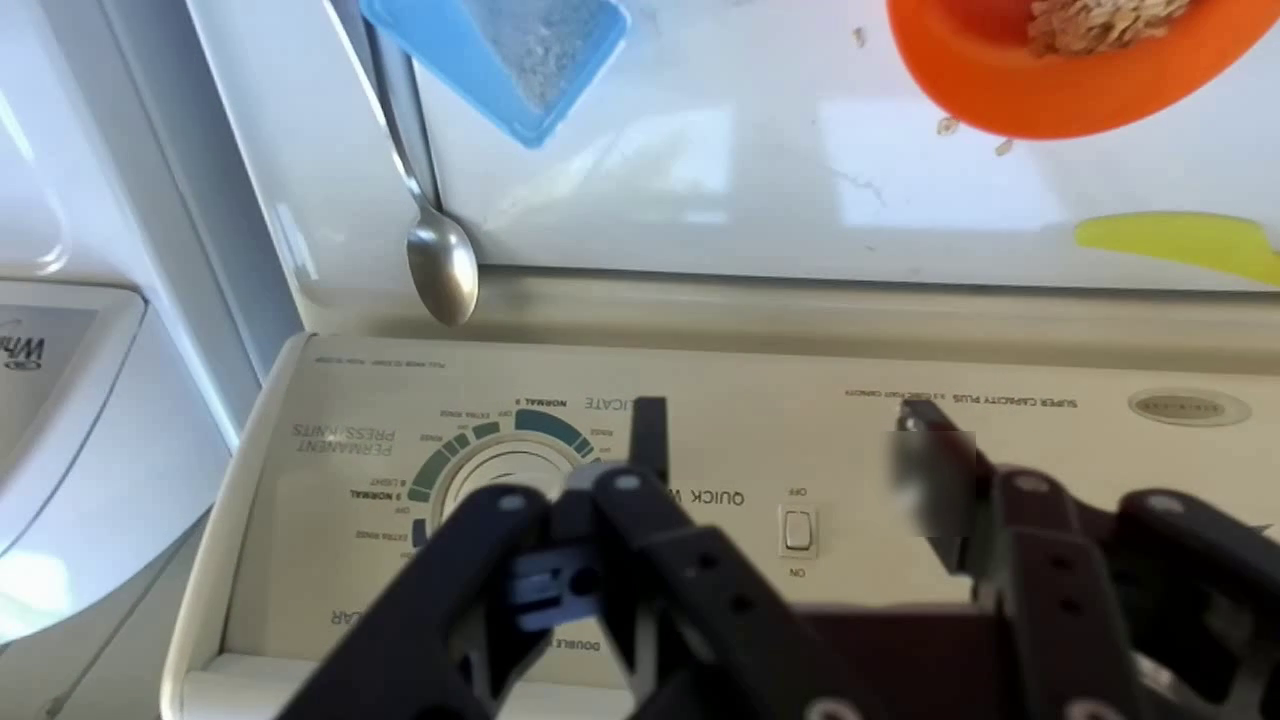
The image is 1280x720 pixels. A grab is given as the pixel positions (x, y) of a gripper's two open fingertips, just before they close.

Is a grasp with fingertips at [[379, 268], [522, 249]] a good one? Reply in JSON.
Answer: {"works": true}

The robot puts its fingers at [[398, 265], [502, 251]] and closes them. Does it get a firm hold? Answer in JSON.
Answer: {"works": true}

